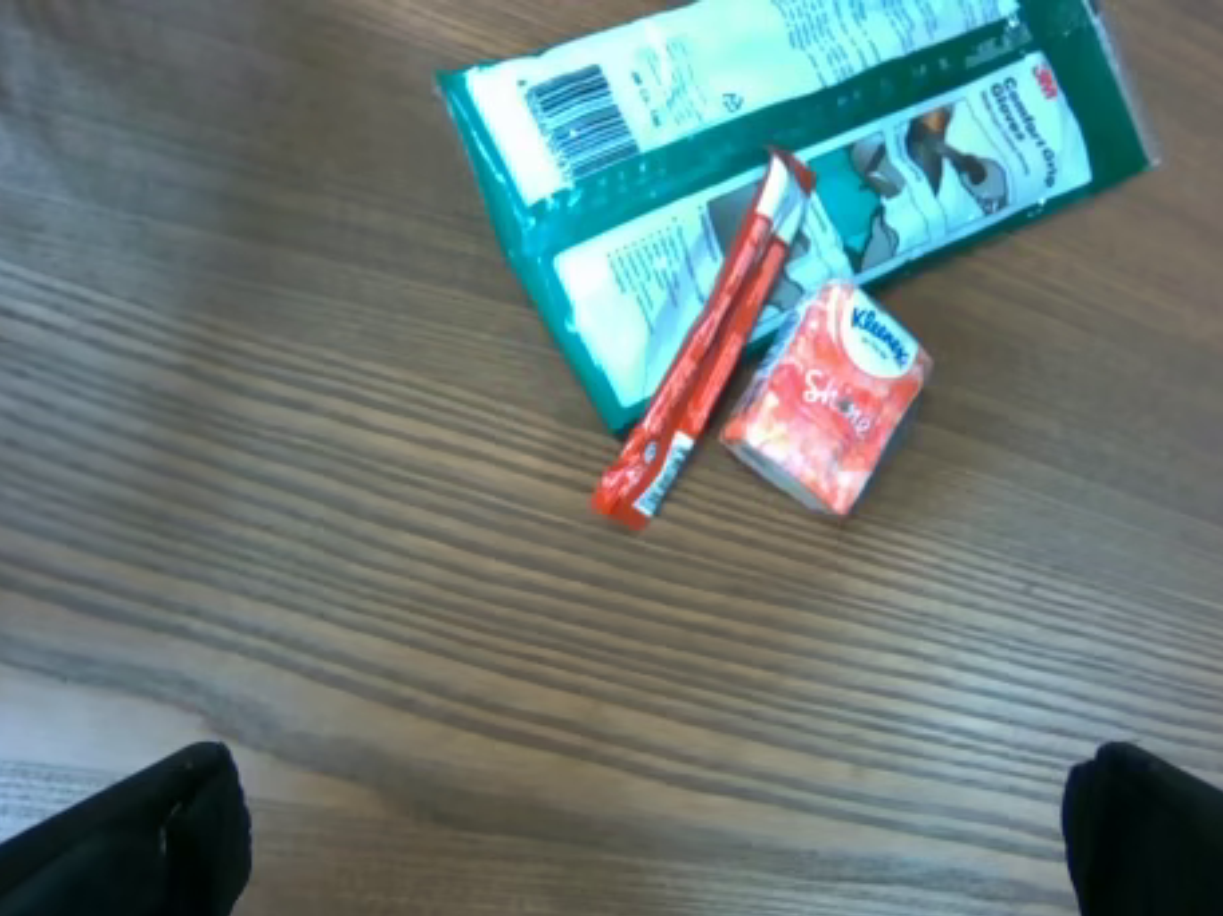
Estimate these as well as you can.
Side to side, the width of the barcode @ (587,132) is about 29 mm.
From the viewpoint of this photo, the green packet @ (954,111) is 360 mm away.
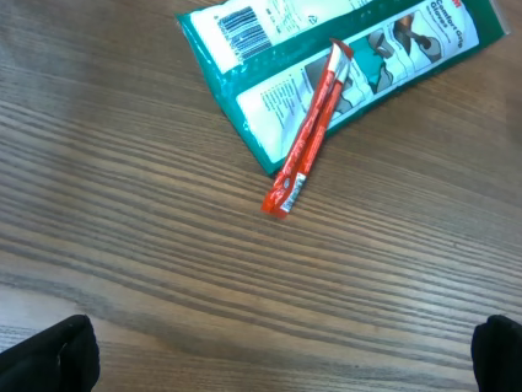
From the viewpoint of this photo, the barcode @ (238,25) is 311 mm away.
